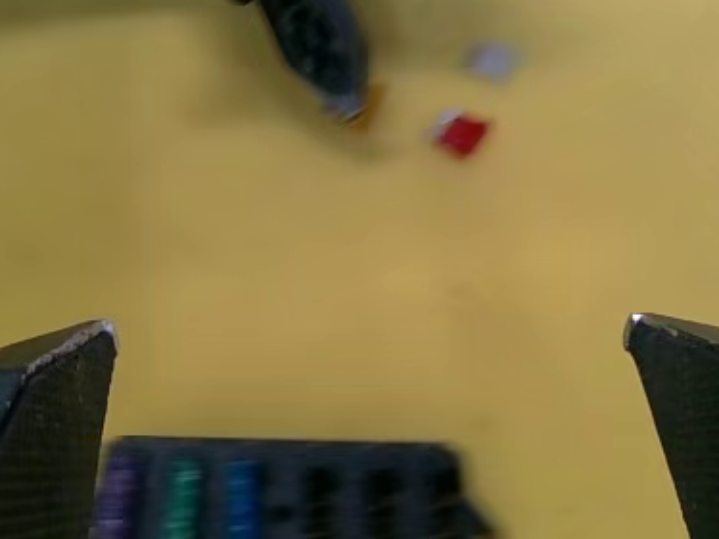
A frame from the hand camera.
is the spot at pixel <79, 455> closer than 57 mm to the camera no
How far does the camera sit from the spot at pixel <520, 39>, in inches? 12.1 in
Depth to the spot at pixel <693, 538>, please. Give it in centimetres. 9.2 cm
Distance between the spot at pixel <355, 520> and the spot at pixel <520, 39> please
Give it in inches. 8.3 in
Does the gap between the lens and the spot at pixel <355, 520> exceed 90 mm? yes
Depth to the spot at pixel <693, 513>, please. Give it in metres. 0.091 m
